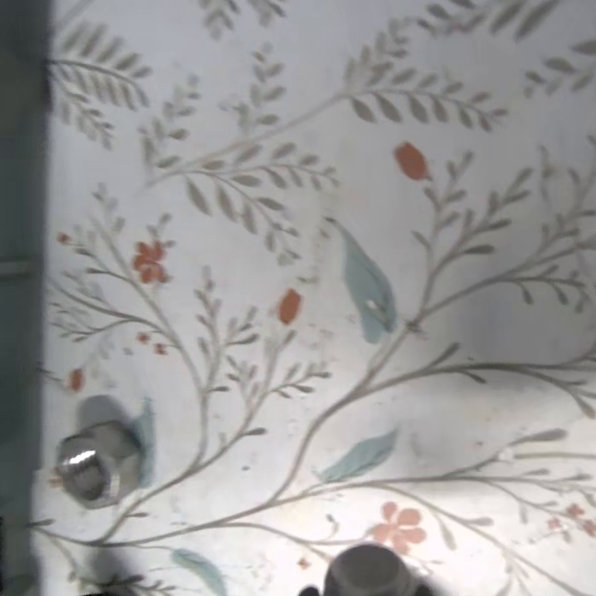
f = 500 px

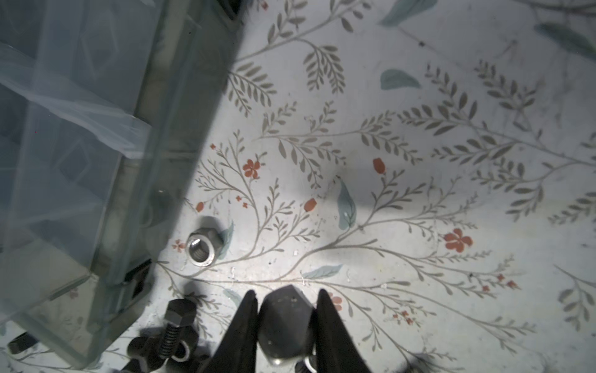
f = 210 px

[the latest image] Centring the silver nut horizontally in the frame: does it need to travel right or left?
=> right
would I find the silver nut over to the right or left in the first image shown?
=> left
